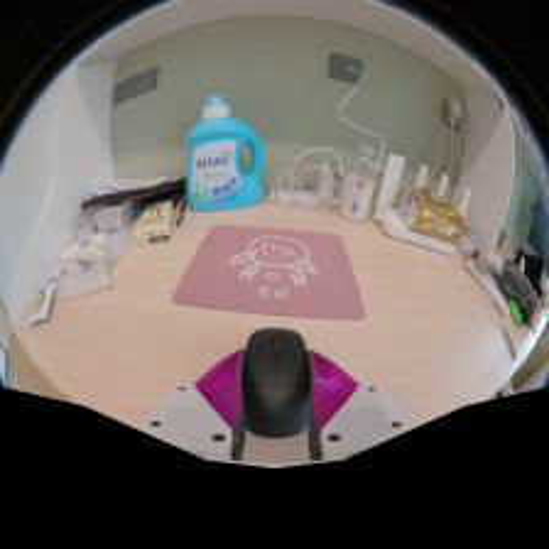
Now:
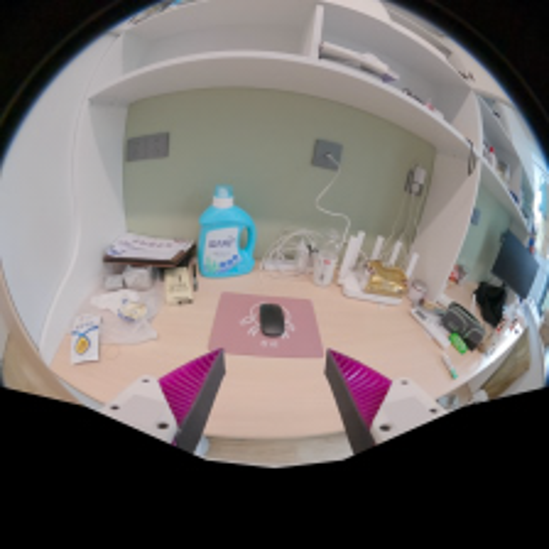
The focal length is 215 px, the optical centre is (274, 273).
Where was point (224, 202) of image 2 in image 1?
[216, 111]
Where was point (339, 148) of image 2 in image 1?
[360, 63]
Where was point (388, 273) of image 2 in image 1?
[439, 208]
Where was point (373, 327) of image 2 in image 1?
[429, 278]
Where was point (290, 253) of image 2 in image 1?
[310, 181]
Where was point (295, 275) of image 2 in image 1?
[318, 208]
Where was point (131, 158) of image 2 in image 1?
[118, 101]
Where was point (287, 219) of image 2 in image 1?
[304, 138]
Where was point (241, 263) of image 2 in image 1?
[242, 189]
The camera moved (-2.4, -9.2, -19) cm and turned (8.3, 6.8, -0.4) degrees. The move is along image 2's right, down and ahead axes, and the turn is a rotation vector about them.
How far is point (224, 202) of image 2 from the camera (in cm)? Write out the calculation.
Same point in image 1: (216, 111)
Lens distortion: too large to triangulate
Depth: about 55.3 cm
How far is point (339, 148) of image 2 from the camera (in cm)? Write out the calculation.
Same point in image 1: (360, 63)
Lens distortion: too large to triangulate
Depth: about 57.9 cm
